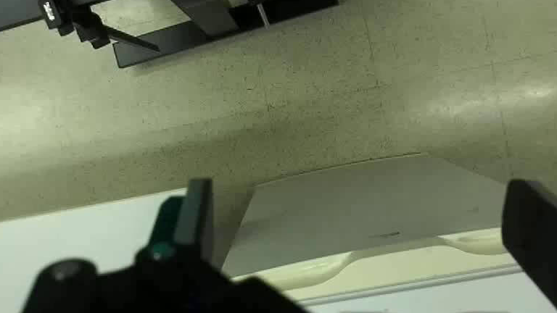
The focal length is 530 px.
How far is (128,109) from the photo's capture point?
1564 mm

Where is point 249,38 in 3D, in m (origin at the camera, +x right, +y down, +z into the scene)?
(-0.085, -0.340, 1.522)

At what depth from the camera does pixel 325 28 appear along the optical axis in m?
1.505

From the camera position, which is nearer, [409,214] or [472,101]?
[409,214]

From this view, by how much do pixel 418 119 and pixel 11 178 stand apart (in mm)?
1229

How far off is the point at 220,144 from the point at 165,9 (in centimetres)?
42.7

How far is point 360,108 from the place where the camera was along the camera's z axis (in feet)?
4.978

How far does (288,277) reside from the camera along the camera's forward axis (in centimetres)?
65.4

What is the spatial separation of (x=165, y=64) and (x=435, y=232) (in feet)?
3.585

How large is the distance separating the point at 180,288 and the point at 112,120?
1548mm

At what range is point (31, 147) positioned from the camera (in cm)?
159.5

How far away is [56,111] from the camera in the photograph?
1581 millimetres

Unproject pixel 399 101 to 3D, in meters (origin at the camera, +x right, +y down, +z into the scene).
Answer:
(0.339, -0.157, 1.508)

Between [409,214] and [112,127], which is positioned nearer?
[409,214]

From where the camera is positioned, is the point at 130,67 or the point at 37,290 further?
the point at 130,67

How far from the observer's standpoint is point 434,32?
1486 millimetres

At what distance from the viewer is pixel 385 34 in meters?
1.495

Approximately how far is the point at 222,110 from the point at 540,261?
1.429 m

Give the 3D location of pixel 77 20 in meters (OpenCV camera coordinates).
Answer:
(-0.241, -0.163, 0.624)

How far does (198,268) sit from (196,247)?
0.010 metres

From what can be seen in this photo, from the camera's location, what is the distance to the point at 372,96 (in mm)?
1512

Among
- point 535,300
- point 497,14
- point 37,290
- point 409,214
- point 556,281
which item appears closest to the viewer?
point 37,290

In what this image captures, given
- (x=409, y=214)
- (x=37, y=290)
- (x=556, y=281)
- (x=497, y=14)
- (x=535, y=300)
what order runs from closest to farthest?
(x=37, y=290) → (x=556, y=281) → (x=535, y=300) → (x=409, y=214) → (x=497, y=14)
